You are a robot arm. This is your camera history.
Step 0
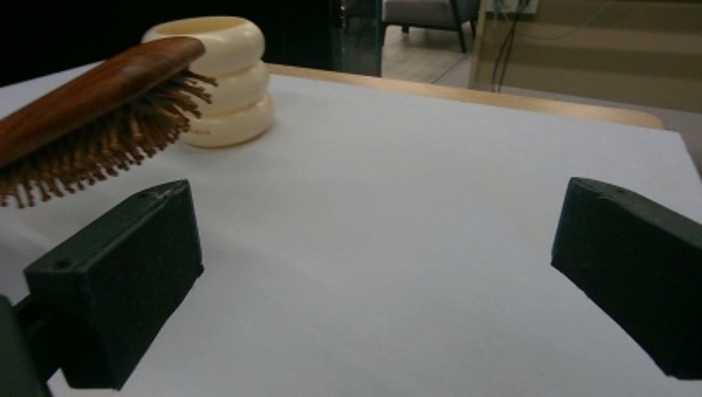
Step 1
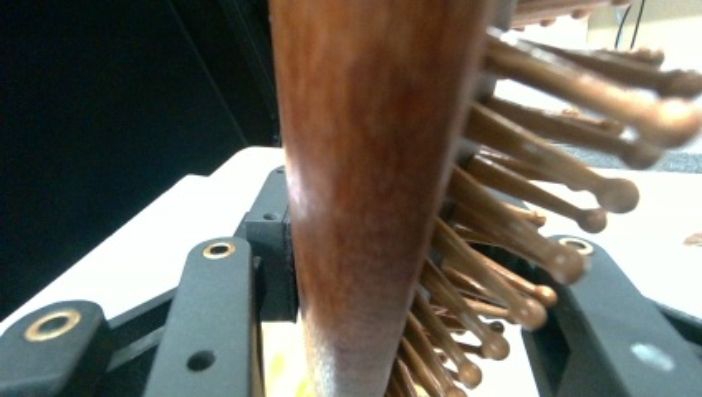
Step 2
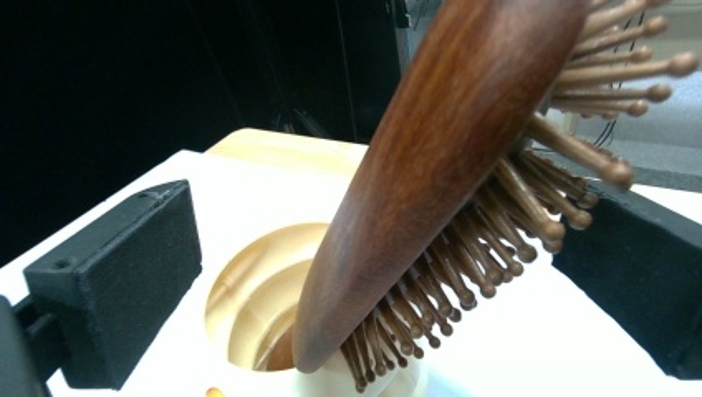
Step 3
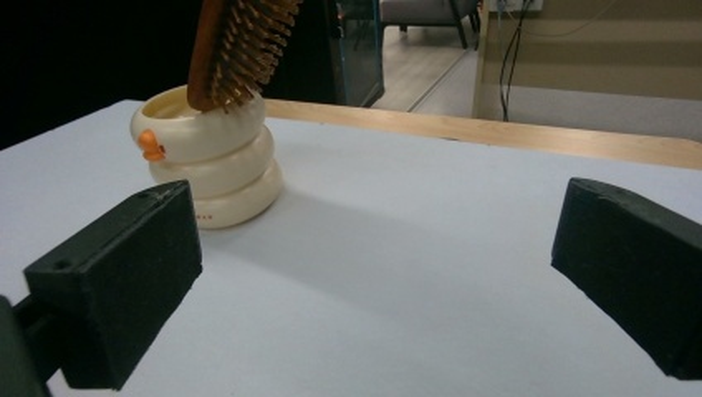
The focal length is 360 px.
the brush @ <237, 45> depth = 224 millimeters.
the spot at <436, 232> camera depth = 274 millimeters.
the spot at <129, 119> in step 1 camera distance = 1030 millimeters.
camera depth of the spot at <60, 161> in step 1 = 943 millimeters.
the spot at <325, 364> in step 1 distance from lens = 80 millimeters.
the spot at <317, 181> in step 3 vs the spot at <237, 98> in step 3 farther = The spot at <317, 181> in step 3.
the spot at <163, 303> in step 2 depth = 76 millimeters.
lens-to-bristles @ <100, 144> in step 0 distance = 163 millimeters.
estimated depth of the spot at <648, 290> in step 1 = 209 millimeters.
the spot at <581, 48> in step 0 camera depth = 1273 millimeters.
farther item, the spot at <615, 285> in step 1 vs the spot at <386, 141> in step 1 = The spot at <615, 285> in step 1.
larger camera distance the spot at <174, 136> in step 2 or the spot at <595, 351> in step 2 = The spot at <174, 136> in step 2.
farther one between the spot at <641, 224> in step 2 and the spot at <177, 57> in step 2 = The spot at <177, 57> in step 2.
